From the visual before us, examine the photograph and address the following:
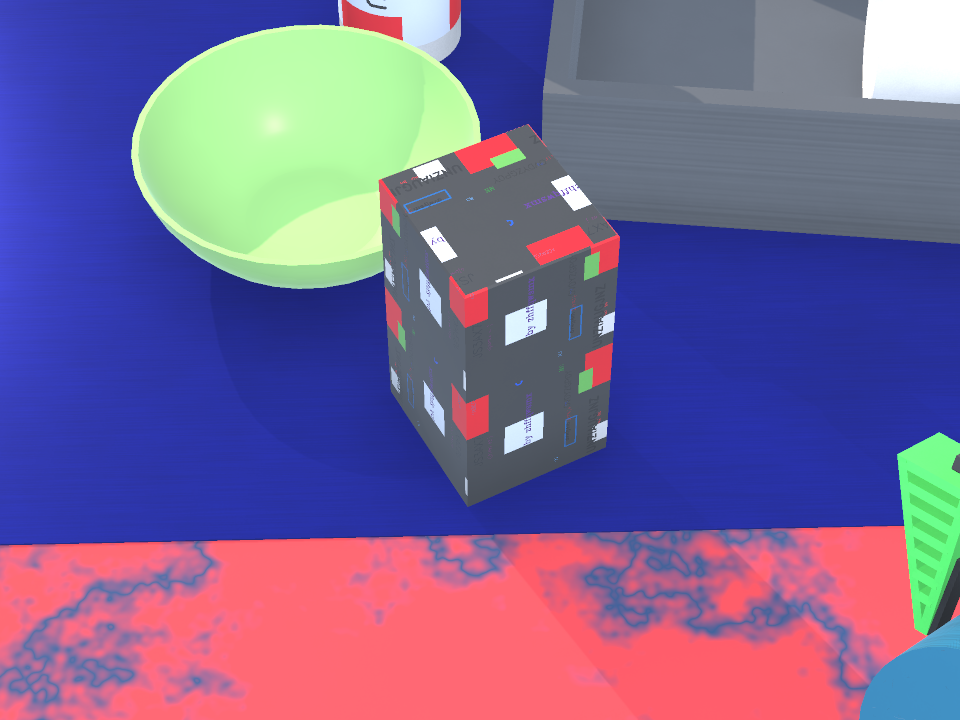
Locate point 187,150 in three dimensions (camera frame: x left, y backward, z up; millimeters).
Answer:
(134, -947, 96)

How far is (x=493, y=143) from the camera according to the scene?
0.800 meters

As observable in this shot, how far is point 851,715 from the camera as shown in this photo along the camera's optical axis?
2.562ft

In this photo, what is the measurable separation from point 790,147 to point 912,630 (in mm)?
225

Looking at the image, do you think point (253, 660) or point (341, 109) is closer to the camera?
point (253, 660)

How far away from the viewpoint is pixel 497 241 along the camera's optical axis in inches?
30.14

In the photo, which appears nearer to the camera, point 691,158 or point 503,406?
point 503,406

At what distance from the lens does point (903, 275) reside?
3.043ft

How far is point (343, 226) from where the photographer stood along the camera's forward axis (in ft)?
3.095

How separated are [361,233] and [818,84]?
0.241 metres

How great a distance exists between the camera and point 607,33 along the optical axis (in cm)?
103.2

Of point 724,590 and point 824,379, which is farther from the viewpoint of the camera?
point 824,379

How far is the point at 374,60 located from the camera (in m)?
0.963

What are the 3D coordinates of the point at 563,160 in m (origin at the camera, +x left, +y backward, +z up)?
(-0.037, -0.926, 0.089)

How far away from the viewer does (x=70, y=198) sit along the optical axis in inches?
37.86

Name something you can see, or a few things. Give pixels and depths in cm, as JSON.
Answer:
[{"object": "bowl", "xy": [294, 148], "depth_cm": 97.3}]

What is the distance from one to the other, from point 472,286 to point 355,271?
13.5 centimetres

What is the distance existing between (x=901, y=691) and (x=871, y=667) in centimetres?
13.5
